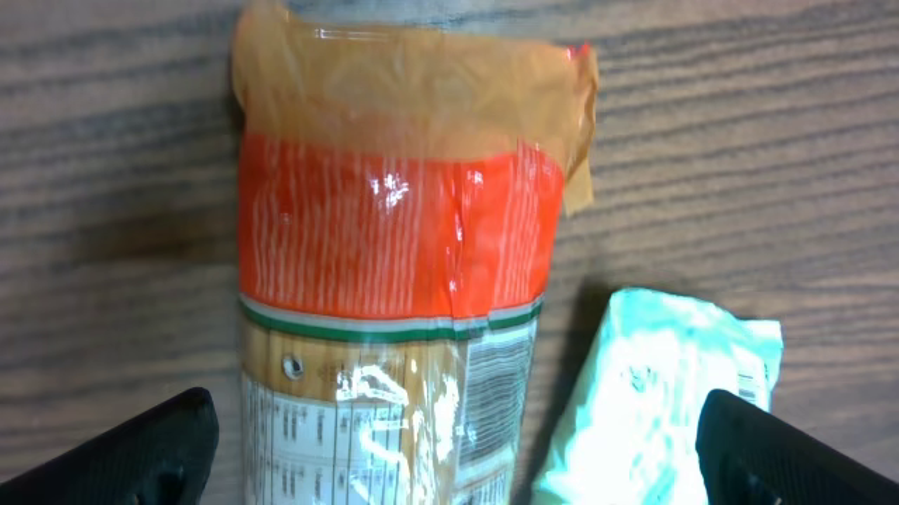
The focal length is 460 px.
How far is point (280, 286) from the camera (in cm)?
10.1
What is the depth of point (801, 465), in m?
0.064
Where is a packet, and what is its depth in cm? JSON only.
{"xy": [419, 132], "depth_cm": 10.2}
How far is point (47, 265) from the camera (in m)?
0.116
